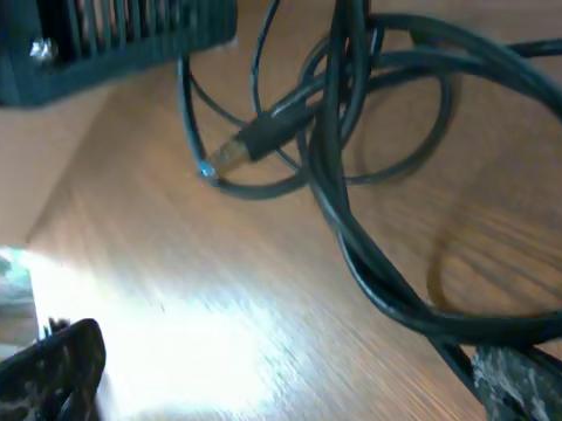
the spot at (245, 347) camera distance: 29.3 centimeters
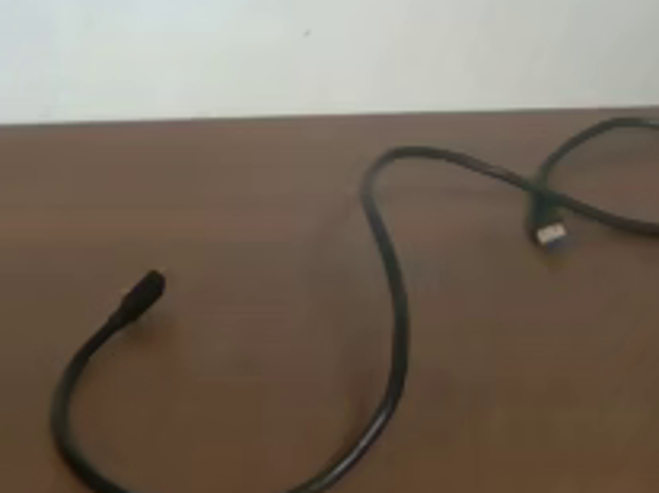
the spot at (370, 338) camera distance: 42.8 centimeters
